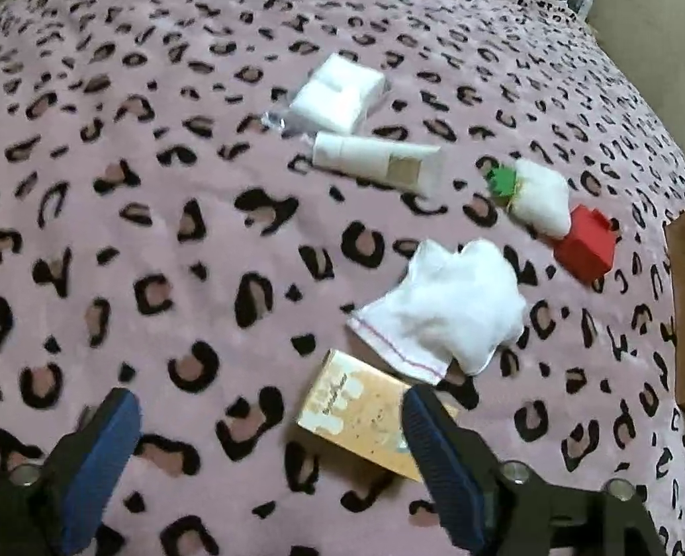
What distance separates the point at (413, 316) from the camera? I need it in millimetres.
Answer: 256
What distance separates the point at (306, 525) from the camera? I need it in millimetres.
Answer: 209
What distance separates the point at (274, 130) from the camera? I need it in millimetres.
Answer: 337
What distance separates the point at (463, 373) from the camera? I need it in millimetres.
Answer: 275
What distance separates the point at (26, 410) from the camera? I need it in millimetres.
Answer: 193
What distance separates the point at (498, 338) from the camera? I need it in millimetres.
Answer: 266
